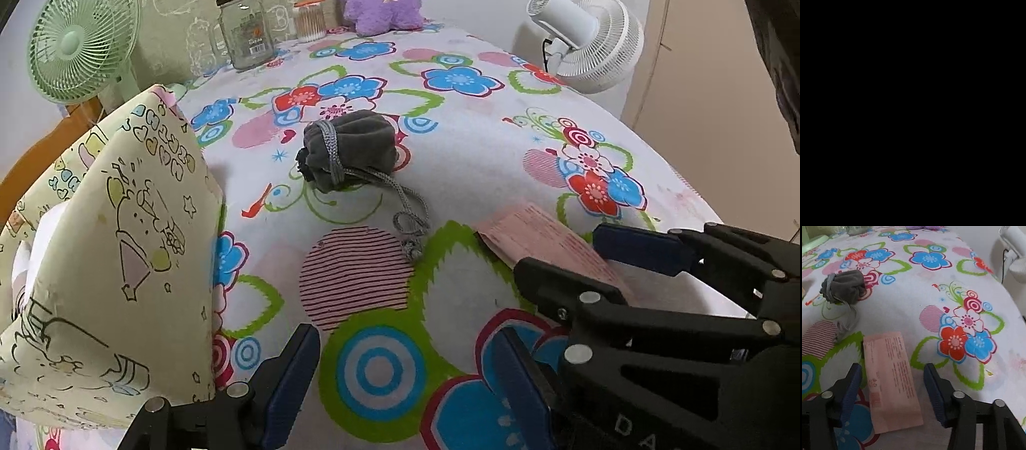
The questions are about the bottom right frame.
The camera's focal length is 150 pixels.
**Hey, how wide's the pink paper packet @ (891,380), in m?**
Approximately 0.040 m

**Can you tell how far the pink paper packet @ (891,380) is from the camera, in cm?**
Approximately 12.0 cm

